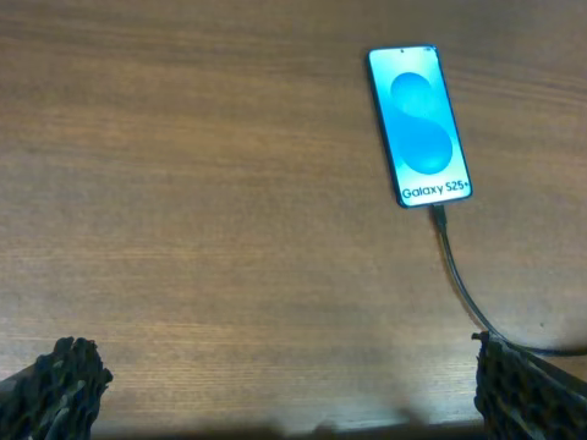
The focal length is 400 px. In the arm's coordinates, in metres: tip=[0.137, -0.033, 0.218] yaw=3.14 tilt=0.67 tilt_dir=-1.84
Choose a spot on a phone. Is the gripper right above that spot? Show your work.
Phone: at (427, 159)
Where the gripper would land: (233, 316)
Offset right in the image ≈ 0.175 m
Offset up in the image ≈ 0.143 m
Image right, in the arm's axes = (cos(yaw), sin(yaw)) = (cos(3.14), sin(3.14)) = (-1.000, 0.002)
Image up, in the arm's axes = (-sin(yaw), cos(yaw)) = (-0.002, -1.000)
Move = offset right × image right + offset up × image up = 0.175 × (-1.000, 0.002) + 0.143 × (-0.002, -1.000) = (-0.175, -0.143) m
Goal = tip + move = (0.137, -0.033) + (-0.175, -0.143) = (-0.038, -0.176) m
Length of the move = √((-0.175)² + (-0.143)²) = 0.226 m
Lined up (within 0.02 m)? 0.226 ≥ 0.02, so no
